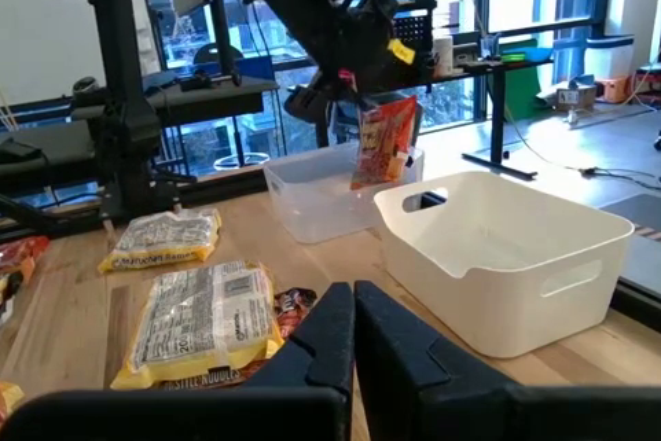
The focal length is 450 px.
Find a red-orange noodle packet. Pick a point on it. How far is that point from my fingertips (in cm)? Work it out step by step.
Where the fingertips would meet: pixel (357, 297), depth: about 10.9 cm
Red-orange noodle packet: pixel (385, 142), depth: about 59.0 cm
Ahead = object depth - fingertip depth = 59.0 - 10.9 = 48.1 cm
Right of the fingertips: about 8.3 cm
Down from the fingertips: about -12.3 cm
Distance = sqrt(ahead^2 + right^2 + down^2) = sqrt(48.1^2 + 8.3^2 + (-12.3)^2) = 50.3 cm
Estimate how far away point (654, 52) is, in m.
4.52
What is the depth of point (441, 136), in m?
4.20
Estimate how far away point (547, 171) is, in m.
3.10
